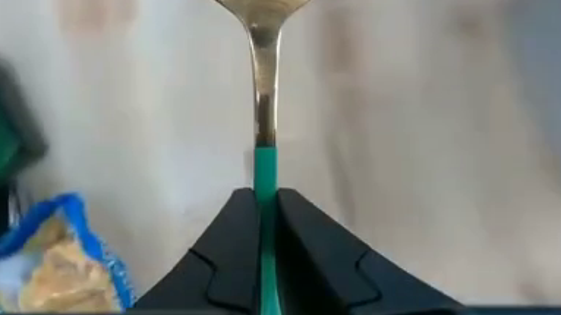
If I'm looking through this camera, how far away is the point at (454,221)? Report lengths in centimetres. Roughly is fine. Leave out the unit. 25
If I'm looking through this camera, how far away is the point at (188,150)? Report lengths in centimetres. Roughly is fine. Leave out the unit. 25
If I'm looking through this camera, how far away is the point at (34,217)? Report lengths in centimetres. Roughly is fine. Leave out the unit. 20
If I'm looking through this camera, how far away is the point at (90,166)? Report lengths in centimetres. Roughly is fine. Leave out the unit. 24
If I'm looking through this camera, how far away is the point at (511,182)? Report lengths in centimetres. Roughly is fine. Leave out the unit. 25
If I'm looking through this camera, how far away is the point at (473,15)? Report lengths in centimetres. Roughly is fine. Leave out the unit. 26
